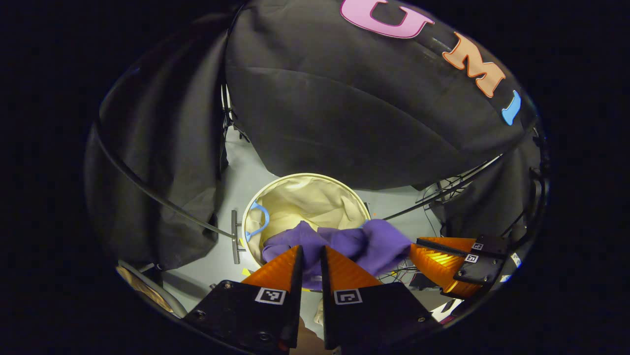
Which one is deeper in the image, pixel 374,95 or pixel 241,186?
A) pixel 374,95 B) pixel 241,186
B
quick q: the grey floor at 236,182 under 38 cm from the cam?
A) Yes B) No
B
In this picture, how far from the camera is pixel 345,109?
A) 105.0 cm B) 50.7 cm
B
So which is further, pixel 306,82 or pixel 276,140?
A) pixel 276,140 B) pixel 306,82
A
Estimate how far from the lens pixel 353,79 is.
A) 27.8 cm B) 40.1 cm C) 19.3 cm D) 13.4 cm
B
